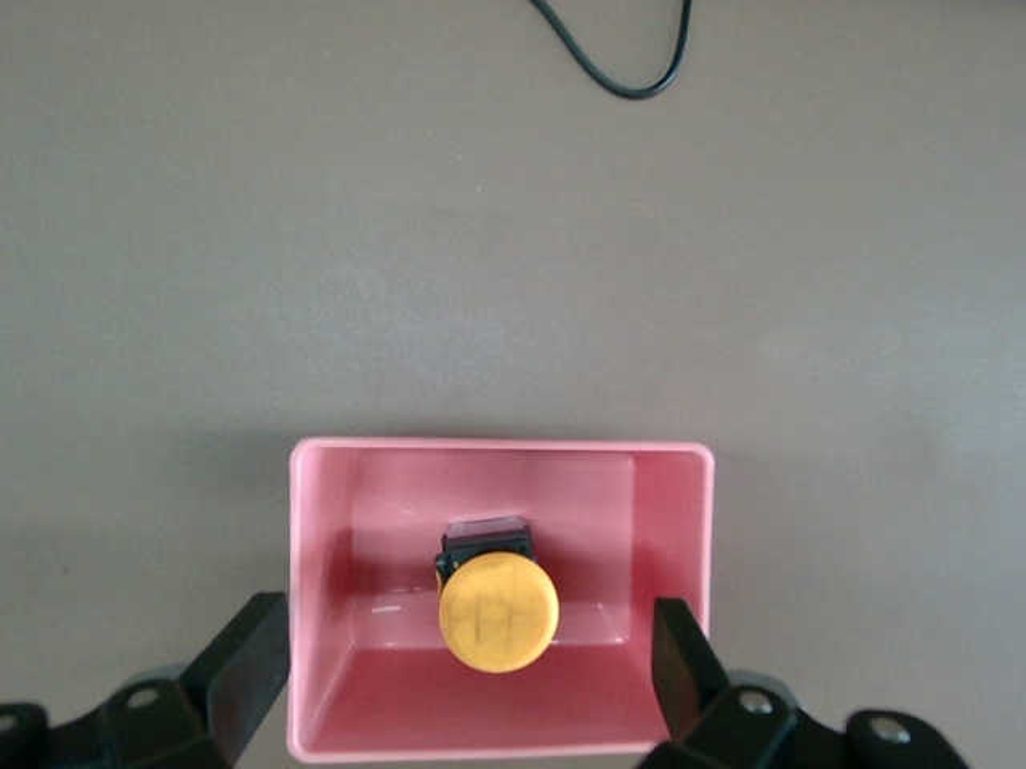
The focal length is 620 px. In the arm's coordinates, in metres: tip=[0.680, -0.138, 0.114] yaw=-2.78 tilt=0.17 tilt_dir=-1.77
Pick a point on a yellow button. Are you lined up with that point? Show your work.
Yellow button: at (500, 601)
Spot straight below the gripper: (472, 577)
Error right in the picture ≈ 0.009 m
Error up in the picture ≈ -0.008 m
Picture right, in the arm's axes = (cos(yaw), sin(yaw)) = (cos(-2.78), sin(-2.78)) = (-0.935, -0.354)
Picture up, in the arm's axes = (-sin(yaw), cos(yaw)) = (0.354, -0.935)
Move = error right · picture right + error up · picture up = 0.009 · (-0.935, -0.354) + (-0.008) · (0.354, -0.935) = (-0.011, 0.004) m
Target = tip + move = (0.680, -0.138) + (-0.011, 0.004) = (0.669, -0.134) m
Distance to move = √((-0.011)² + 0.004²) = 0.012 m
Lined up (within 0.02 m)? 0.012 < 0.02, so yes
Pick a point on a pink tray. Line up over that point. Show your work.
Pink tray: at (618, 513)
Spot straight below the gripper: (472, 577)
Error right in the picture ≈ 0.069 m
Error up in the picture ≈ 0.005 m
Picture right, in the arm's axes = (cos(yaw), sin(yaw)) = (cos(-2.78), sin(-2.78)) = (-0.935, -0.354)
Picture up, in the arm's axes = (-sin(yaw), cos(yaw)) = (0.354, -0.935)
Move = error right · picture right + error up · picture up = 0.069 · (-0.935, -0.354) + 0.005 · (0.354, -0.935) = (-0.063, -0.029) m
Target = tip + move = (0.680, -0.138) + (-0.063, -0.029) = (0.617, -0.167) m
Distance to move = √((-0.063)² + (-0.029)²) = 0.069 m
Lined up before the move (within 0.02 m)? 0.069 ≥ 0.02, so no
